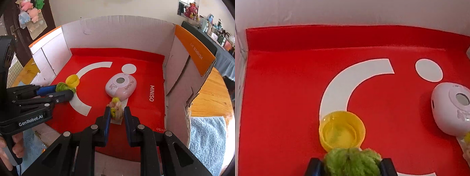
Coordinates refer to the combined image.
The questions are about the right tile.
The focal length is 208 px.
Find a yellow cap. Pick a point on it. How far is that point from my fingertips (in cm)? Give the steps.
Where the fingertips would meet: pixel (350, 165), depth ≈ 13.1 cm
Yellow cap: pixel (341, 131), depth ≈ 14.1 cm
Forward = object depth − fingertip depth = 14.1 − 13.1 = 1.0 cm
Right of the fingertips ≈ -0.6 cm
Down from the fingertips ≈ -2.1 cm
Straight-line distance = √(forward² + right² + down²) = √(1.0² + (-0.6)² + (-2.1)²) = 2.4 cm
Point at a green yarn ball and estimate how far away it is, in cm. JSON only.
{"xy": [353, 173], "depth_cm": 10.5}
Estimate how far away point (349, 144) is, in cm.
13.8
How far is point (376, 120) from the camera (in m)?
0.16
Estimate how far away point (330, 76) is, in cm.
17.6
